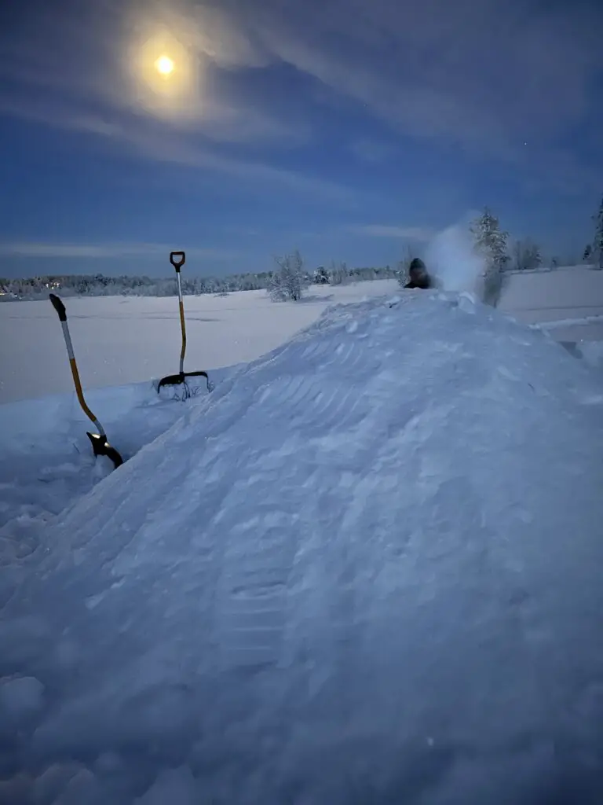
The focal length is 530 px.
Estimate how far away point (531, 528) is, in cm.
193.1
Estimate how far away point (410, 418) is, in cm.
221.2
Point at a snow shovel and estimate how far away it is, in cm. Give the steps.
Location: (94, 437)
Opposite edges: (51, 294), (115, 466)
Apparent size = sqrt((115 - 51)^2 + (466 - 294)^2) = 184 px
Physical size ≈ 132.8 cm
Depth = focal length * physical size / apparent size = 530 * 132.8 / 184 = 382.5 cm
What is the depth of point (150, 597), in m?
1.970
